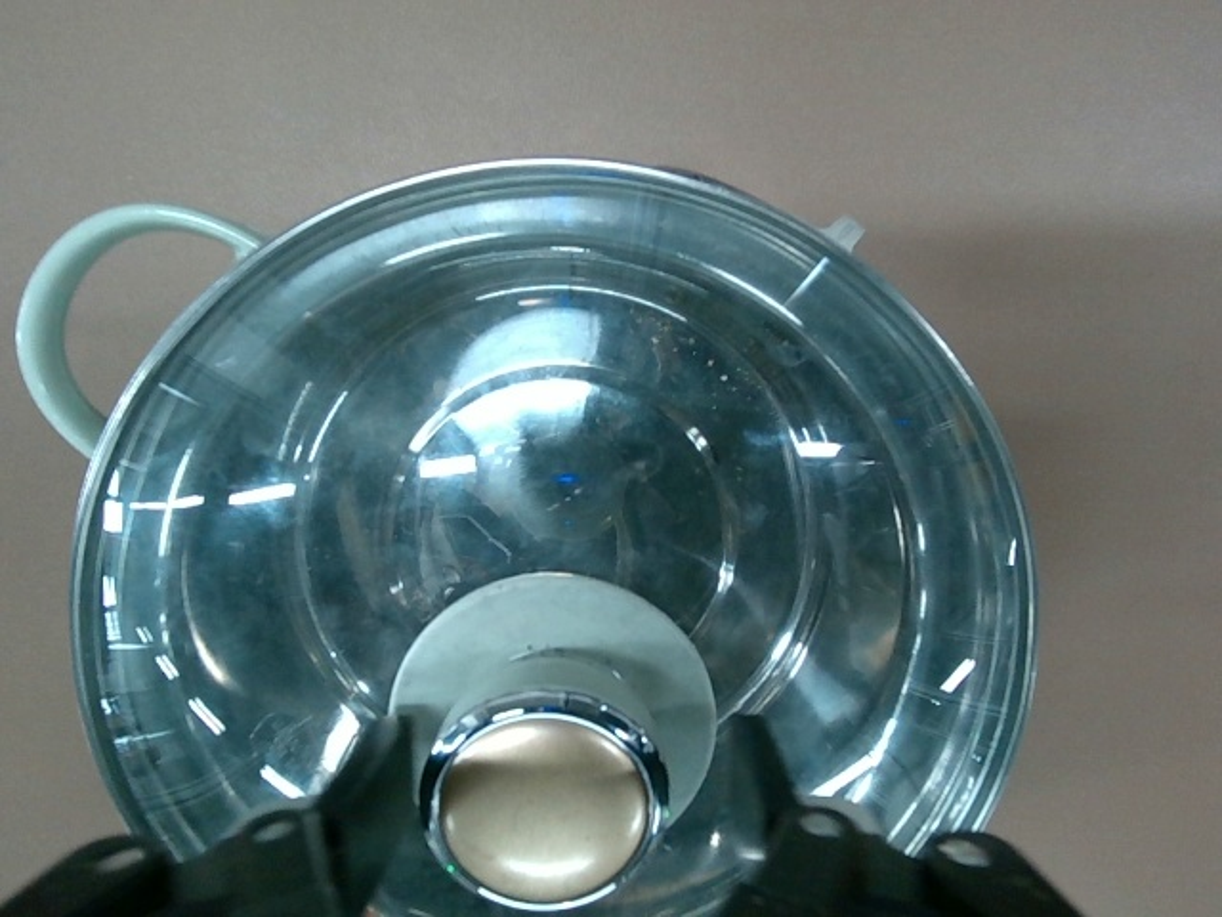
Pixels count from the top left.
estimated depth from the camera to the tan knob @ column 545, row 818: 5.3 inches
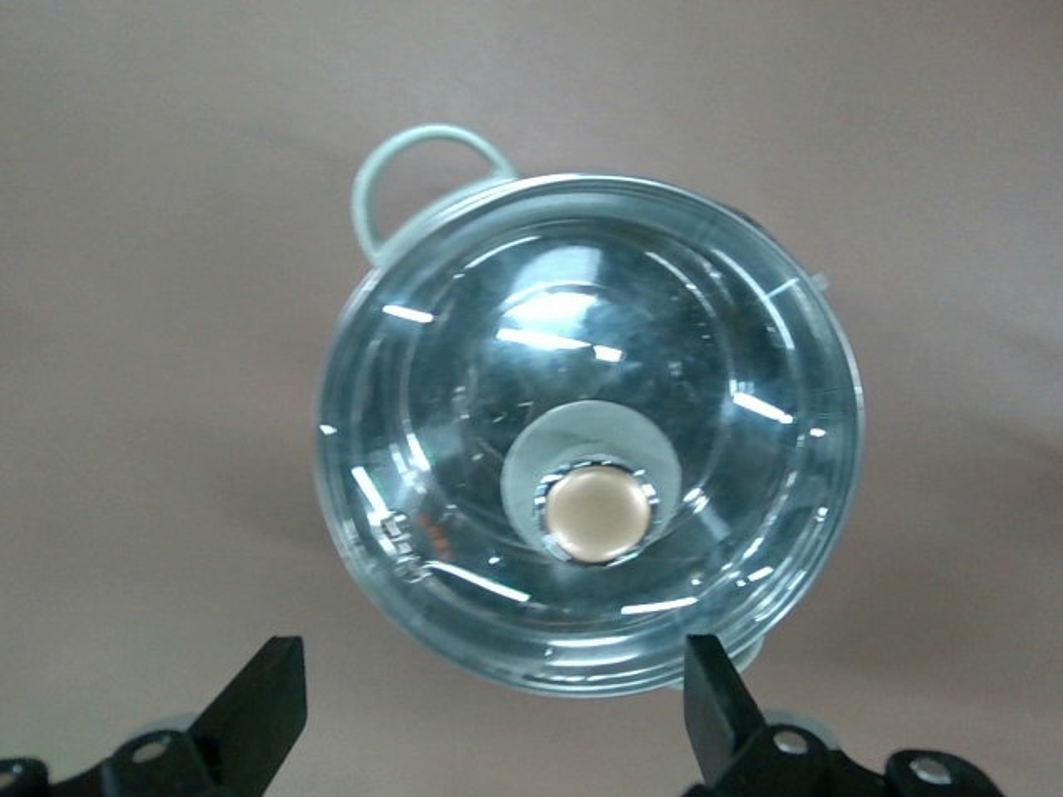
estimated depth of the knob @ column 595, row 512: 9.2 inches
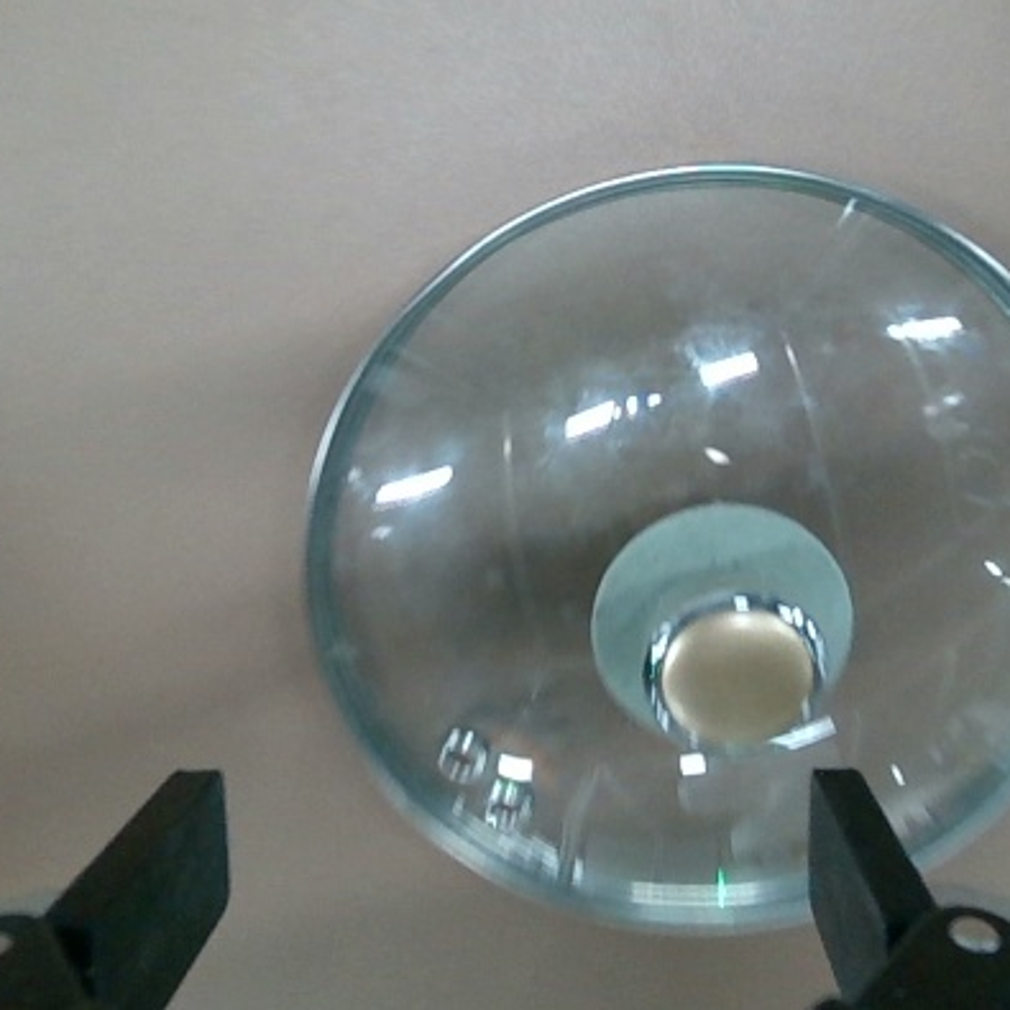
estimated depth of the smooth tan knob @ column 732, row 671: 9.4 inches
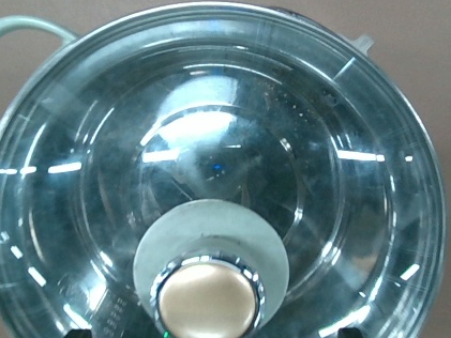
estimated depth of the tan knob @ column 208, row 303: 6.4 inches
